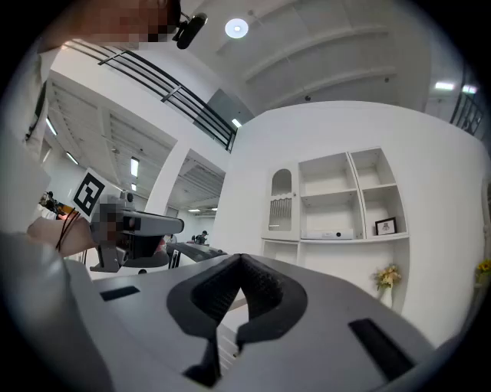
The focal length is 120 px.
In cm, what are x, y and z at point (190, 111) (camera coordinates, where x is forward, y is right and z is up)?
(199.3, -114.9, 179.3)

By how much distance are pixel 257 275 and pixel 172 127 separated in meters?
1.953

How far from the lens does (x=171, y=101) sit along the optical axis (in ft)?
5.296

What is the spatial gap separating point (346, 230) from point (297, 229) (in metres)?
0.303

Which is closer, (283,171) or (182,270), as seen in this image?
(182,270)

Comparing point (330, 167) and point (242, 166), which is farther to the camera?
point (242, 166)

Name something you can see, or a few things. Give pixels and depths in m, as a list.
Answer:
- cabinet door (282, 200): 0.879 m

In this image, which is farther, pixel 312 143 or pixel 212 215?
pixel 212 215

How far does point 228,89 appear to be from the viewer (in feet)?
8.654

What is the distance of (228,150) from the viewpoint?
94.42 inches

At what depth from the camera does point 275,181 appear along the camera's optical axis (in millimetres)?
983

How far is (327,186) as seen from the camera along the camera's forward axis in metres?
0.910

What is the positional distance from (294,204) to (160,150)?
257.2cm

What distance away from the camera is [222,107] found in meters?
3.142

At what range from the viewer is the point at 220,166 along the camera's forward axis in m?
1.990

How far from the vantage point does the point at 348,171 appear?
72.9 cm

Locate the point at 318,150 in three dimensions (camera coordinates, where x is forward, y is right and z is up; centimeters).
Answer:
(108.7, 78.7, 49.6)

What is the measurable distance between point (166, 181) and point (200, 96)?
2584mm
